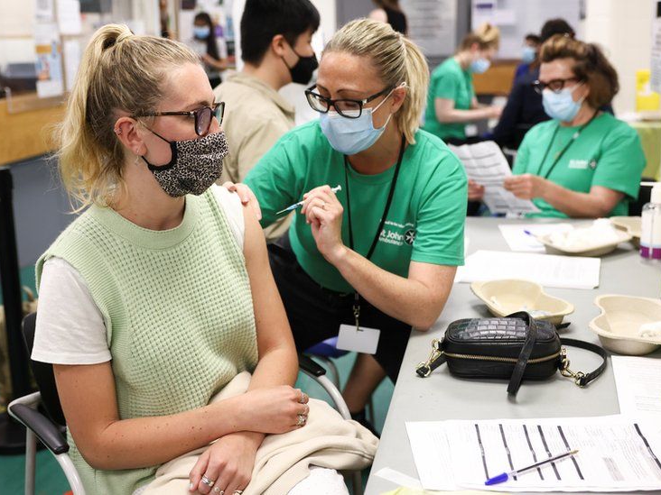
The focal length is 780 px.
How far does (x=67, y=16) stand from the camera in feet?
17.3

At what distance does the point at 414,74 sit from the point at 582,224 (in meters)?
0.95

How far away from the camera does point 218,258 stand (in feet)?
5.13

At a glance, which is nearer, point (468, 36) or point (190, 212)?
point (190, 212)

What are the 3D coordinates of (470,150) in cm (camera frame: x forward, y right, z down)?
(269, 47, -33)

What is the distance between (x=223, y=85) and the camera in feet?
9.25

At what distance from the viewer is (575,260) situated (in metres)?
2.24

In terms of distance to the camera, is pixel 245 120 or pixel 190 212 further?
pixel 245 120

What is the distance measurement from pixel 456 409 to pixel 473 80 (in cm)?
718

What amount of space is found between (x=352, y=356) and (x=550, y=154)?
1.26 metres

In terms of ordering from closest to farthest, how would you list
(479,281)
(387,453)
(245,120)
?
1. (387,453)
2. (479,281)
3. (245,120)

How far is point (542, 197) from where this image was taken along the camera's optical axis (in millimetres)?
2727

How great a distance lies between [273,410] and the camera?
4.61 feet

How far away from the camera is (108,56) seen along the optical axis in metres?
1.42

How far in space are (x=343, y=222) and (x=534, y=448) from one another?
3.18 feet

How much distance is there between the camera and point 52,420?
1.64 metres

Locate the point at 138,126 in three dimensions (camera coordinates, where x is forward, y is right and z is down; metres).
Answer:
(1.43, -0.35, -0.22)

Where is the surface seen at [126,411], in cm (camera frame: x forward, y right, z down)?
(145, -38, 31)

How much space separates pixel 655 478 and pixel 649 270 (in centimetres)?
115

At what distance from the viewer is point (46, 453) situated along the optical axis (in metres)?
2.71

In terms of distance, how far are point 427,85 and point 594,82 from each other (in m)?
1.07

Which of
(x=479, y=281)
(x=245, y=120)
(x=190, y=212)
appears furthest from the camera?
(x=245, y=120)

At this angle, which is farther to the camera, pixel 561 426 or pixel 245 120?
pixel 245 120
